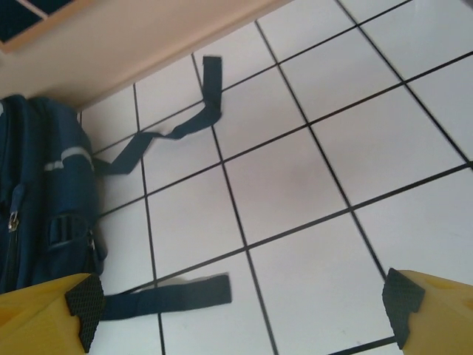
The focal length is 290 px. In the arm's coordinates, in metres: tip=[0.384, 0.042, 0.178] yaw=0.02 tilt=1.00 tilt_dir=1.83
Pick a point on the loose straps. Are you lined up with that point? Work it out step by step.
Loose straps: pixel (212, 85)
Where the gripper would land if lowered straight down: (314, 317)
Gap right in the image ≈ -0.091 m
Gap up in the image ≈ 0.272 m
Image right, in the arm's axes = (cos(yaw), sin(yaw)) = (cos(0.02), sin(0.02)) = (1.000, 0.020)
Image up, in the arm's axes = (-sin(yaw), cos(yaw)) = (-0.020, 1.000)
Move = gap right * image right + gap up * image up = -0.091 * (1.000, 0.020) + 0.272 * (-0.020, 1.000) = (-0.096, 0.270) m
Target = tip + move = (0.384, 0.042) + (-0.096, 0.270) = (0.288, 0.312) m
Length of the move = sqrt((-0.096)^2 + 0.270^2) = 0.287 m
Lined up (within 0.02 m)? 0.287 >= 0.02, so no
